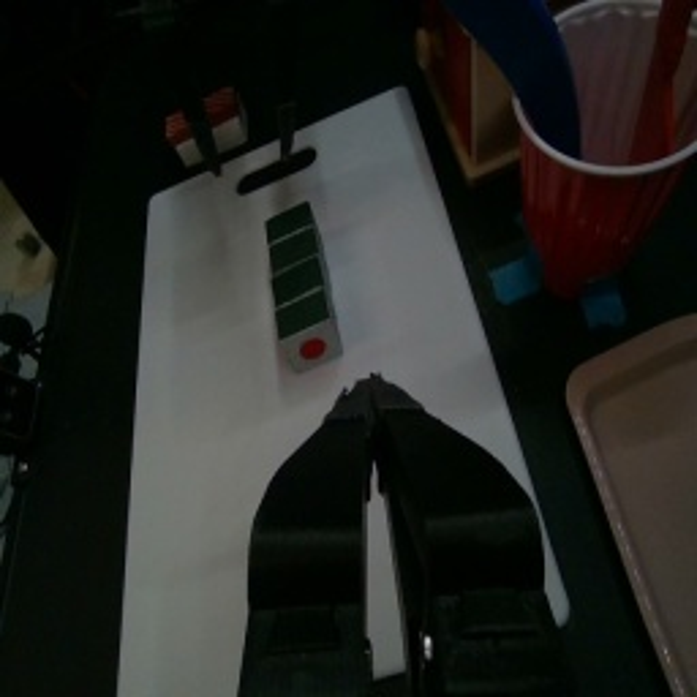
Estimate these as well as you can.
### what depth is the roll at pixel (300, 287) at
Report lengths in m.
0.293

### Compared with the spot at pixel (559, 426), is the spot at pixel (532, 594) farther from the camera? True or false?
False

### What's the 3D distance the spot at pixel (559, 426) to the roll at pixel (300, 287)? Report lengths in m.
0.177

### Estimate depth: the spot at pixel (208, 183). Report lengths in m.
0.423

### How far from the camera would you say the spot at pixel (181, 322) is? Report lengths in m.
0.360

### distance from camera to the spot at pixel (91, 586)? Report lengths in m.
0.288

### I want to know how far the spot at pixel (368, 336) is from the camera. Report lengths in m.
0.310

### In three-dimensional space, how far apart are the spot at pixel (368, 336) and the spot at pixel (532, 594)? Report lengths in m.
0.242

